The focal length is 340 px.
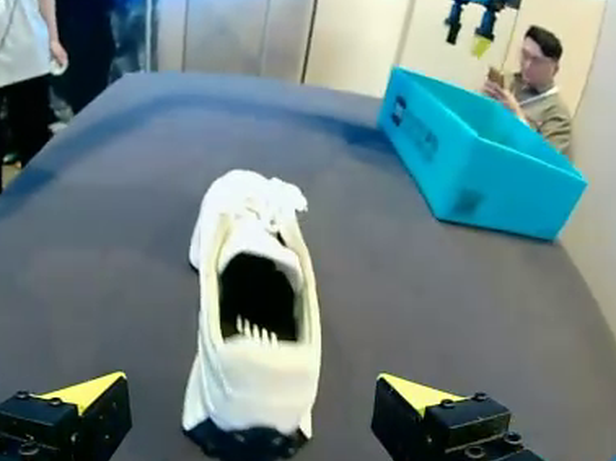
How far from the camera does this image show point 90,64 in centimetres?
167.5

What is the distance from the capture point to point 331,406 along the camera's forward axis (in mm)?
245

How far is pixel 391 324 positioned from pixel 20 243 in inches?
16.38

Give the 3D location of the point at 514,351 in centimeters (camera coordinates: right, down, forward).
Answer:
(24.3, 13.0, 32.6)

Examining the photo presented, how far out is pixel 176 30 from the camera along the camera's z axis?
5.579 feet

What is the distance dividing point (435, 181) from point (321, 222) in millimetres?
208

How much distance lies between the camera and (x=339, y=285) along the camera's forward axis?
34.8 cm

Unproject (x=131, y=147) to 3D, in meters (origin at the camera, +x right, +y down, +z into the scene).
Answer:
(-0.276, -0.138, 0.484)

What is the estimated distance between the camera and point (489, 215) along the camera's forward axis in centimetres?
49.0

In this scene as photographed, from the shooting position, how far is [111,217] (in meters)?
0.353

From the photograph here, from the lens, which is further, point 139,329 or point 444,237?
point 444,237

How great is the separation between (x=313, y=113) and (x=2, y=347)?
0.693 metres

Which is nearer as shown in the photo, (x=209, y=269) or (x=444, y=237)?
(x=209, y=269)

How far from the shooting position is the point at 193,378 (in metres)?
0.223

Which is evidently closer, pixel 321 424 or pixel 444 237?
pixel 321 424

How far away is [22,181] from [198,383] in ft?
1.368

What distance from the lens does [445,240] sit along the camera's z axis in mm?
456

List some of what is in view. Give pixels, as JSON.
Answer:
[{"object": "shoe", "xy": [253, 315]}]
